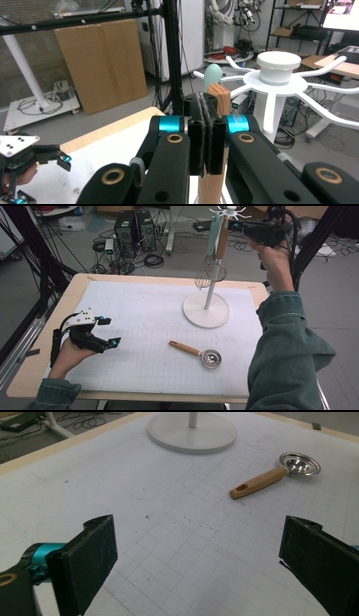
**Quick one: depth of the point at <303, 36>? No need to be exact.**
The estimated depth of the point at <303, 36> from the camera is 2.5 meters.

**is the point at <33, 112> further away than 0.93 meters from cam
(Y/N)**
Y

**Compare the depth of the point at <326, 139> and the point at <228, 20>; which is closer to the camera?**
In the depth comparison of the point at <326, 139> and the point at <228, 20>, the closer one is the point at <326, 139>.

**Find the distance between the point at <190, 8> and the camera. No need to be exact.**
The point at <190, 8> sits 2.2 meters from the camera.

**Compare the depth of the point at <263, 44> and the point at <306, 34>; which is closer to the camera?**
From the camera's viewpoint, the closer of the point at <263, 44> and the point at <306, 34> is the point at <306, 34>.

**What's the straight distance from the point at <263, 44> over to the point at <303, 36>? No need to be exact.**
Measured in 3D, the distance from the point at <263, 44> to the point at <303, 36> is 0.7 meters.

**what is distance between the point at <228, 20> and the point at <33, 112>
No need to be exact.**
A straight line from the point at <228, 20> to the point at <33, 112> would be 2.7 meters long.

